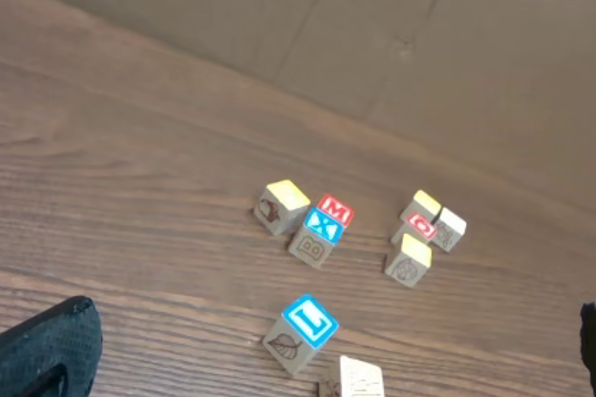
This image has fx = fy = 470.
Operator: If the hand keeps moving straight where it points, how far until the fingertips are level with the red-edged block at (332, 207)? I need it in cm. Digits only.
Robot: 27.3
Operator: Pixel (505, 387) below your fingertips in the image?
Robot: yes
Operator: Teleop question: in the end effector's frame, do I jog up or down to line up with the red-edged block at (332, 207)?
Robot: down
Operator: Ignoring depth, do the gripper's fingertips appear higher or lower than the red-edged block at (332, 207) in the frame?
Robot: lower
